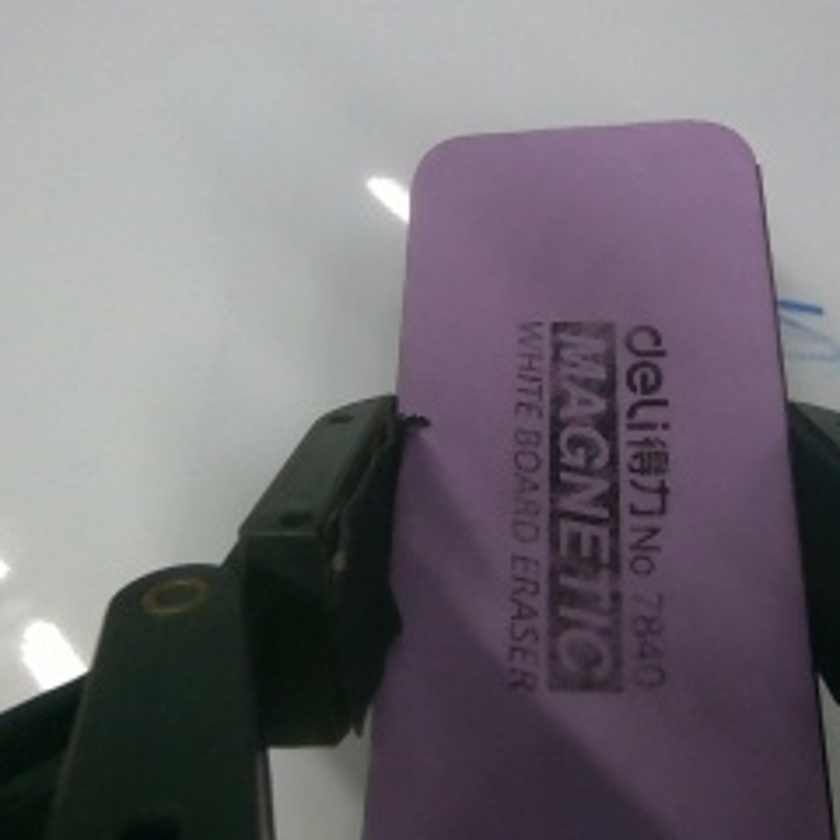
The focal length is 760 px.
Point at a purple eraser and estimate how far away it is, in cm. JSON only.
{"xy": [596, 712], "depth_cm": 7.6}
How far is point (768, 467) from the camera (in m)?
0.082
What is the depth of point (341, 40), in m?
0.158
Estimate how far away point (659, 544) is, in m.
0.081
